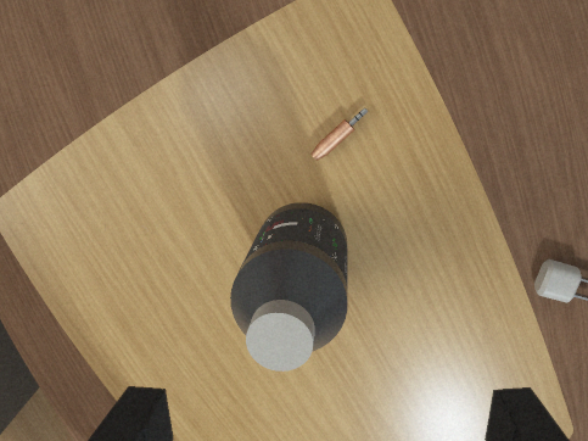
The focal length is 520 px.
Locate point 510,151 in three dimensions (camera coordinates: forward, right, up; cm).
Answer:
(31.4, 13.8, 4.5)

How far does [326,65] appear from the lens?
0.311 m

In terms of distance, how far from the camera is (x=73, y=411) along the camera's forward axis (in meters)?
0.412

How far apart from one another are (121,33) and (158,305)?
19.2 cm

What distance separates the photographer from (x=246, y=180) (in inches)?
13.28

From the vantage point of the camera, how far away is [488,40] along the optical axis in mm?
296

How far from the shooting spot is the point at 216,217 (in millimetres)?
346

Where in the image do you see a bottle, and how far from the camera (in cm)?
[292,286], 24.1 cm

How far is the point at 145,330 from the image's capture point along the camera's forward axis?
1.241ft

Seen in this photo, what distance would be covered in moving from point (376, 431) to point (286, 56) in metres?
0.286

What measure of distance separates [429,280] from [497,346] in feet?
0.252

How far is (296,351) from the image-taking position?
8.92 inches

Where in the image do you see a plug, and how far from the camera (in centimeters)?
(336, 137), 31.4 centimeters

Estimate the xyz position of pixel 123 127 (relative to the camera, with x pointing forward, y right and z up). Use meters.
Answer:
(0.334, -0.114, 0.063)

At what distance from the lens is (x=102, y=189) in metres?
0.349
